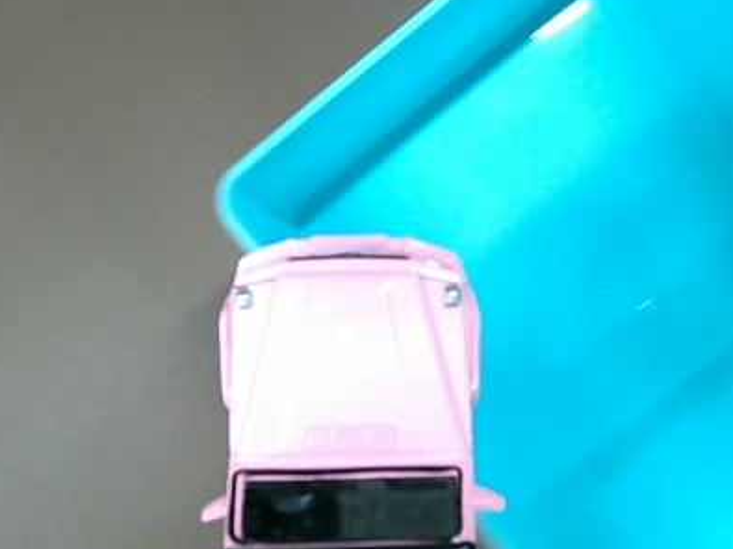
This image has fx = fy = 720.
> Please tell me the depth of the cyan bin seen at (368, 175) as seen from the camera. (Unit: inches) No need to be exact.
14 inches
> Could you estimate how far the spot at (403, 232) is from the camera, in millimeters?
345 millimeters
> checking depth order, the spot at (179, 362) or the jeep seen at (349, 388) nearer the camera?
The jeep seen at (349, 388)
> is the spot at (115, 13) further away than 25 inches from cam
No
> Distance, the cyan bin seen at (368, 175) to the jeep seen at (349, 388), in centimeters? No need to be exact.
21 centimeters
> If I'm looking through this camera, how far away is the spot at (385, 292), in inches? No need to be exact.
6 inches
